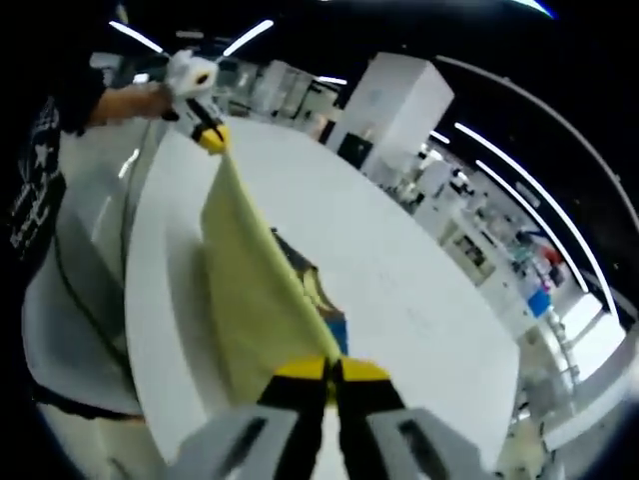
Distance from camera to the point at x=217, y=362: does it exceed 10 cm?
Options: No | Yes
Yes
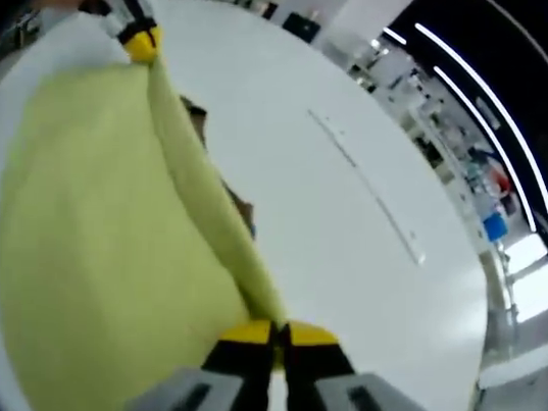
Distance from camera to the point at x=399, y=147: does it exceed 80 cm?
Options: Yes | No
No
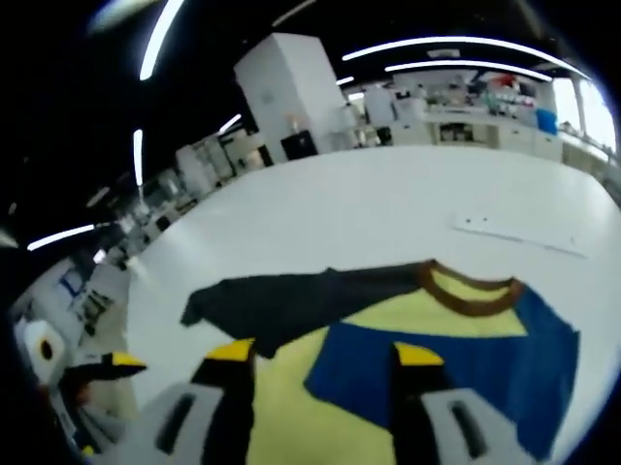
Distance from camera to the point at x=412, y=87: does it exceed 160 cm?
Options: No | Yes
Yes
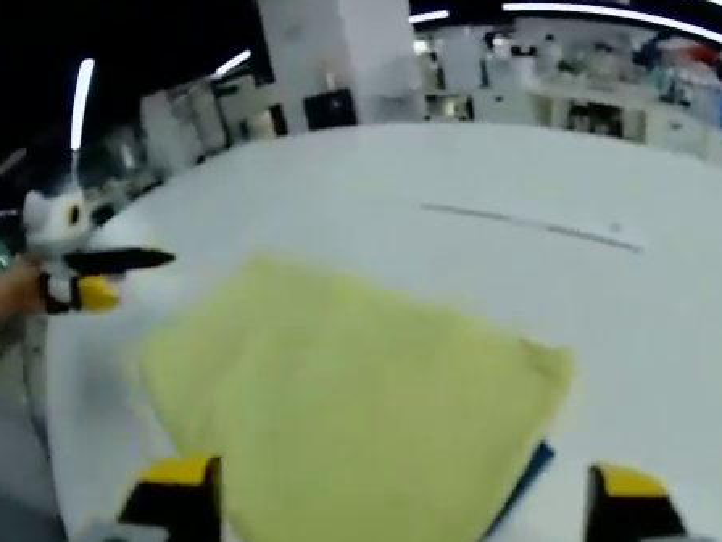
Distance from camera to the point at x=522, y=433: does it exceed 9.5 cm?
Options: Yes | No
Yes
